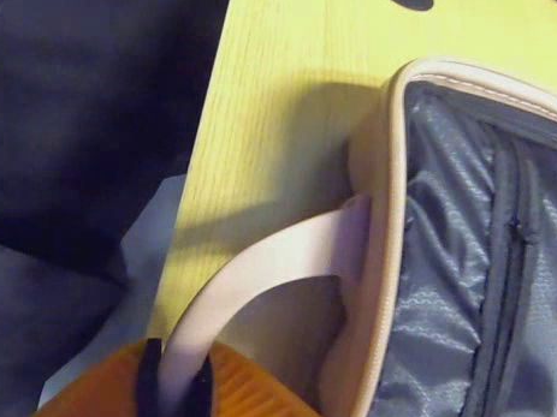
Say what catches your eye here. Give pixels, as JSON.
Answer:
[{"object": "suitcase", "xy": [496, 269]}]

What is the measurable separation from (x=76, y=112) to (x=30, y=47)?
0.287ft

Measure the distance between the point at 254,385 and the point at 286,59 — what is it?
218 millimetres

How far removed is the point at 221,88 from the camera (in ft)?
0.743

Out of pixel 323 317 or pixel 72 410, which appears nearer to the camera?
pixel 72 410

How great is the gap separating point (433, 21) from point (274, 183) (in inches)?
8.84

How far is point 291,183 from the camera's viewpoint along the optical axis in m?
0.222

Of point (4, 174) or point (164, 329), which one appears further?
point (4, 174)

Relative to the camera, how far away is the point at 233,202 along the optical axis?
0.212 metres

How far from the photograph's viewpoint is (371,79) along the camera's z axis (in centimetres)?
25.0

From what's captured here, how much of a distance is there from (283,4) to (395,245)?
8.72 inches

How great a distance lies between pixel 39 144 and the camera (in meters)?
0.310

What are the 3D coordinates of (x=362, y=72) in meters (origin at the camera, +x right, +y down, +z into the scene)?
(0.063, -0.104, 0.251)

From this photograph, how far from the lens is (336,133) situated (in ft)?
0.769

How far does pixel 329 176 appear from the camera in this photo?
227mm

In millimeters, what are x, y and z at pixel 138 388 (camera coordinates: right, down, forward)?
(-37, 63, 99)

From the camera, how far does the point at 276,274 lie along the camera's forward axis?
138 millimetres

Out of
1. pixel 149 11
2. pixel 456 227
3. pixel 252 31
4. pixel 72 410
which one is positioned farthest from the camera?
pixel 149 11
